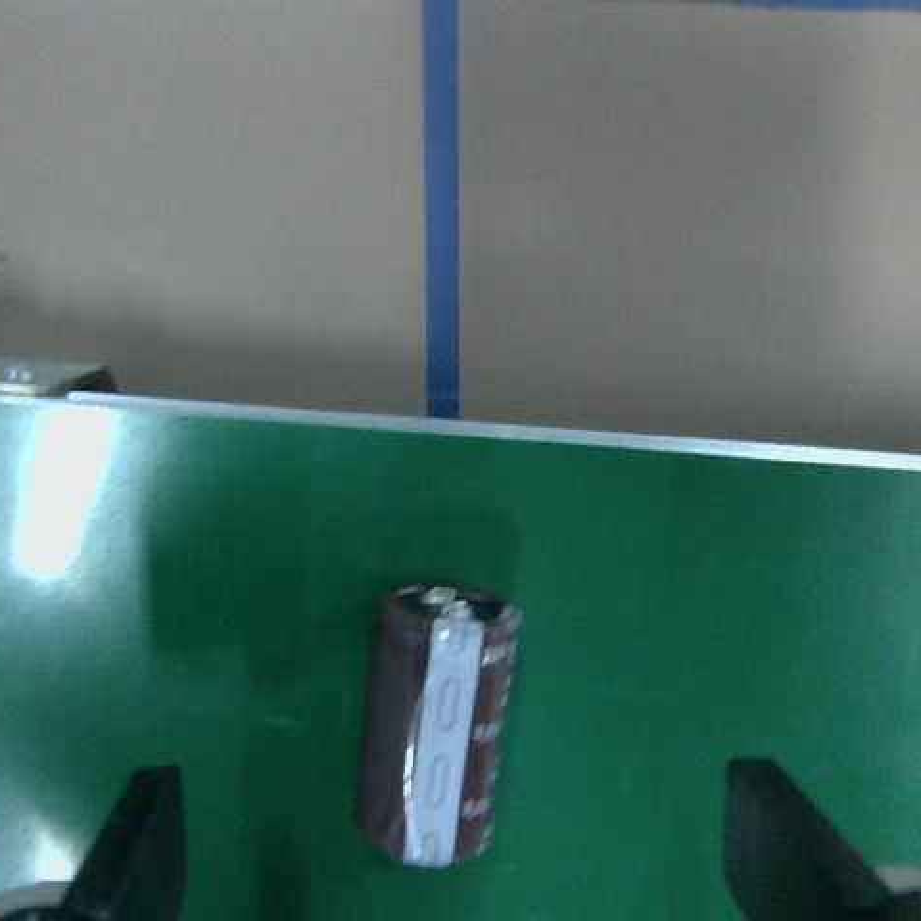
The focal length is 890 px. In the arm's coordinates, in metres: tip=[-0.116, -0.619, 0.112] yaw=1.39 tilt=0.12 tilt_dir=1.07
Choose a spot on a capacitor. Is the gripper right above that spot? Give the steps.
Capacitor: pixel (446, 647)
Spot straight below the gripper: (421, 718)
Gap right in the image ≈ 0.004 m
Gap up in the image ≈ 0.016 m
Image right, in the arm's axes = (cos(yaw), sin(yaw)) = (cos(1.39), sin(1.39)) = (0.180, 0.984)
Image up, in the arm's axes = (-sin(yaw), cos(yaw)) = (-0.984, 0.180)
Move = gap right × image right + gap up × image up = 0.004 × (0.180, 0.984) + 0.016 × (-0.984, 0.180) = (-0.015, 0.007) m
Goal = tip + move = (-0.116, -0.619) + (-0.015, 0.007) = (-0.131, -0.612) m
Length of the move = √((-0.015)² + 0.007²) = 0.017 m
Lined up (within 0.02 m)? 0.017 < 0.02, so yes
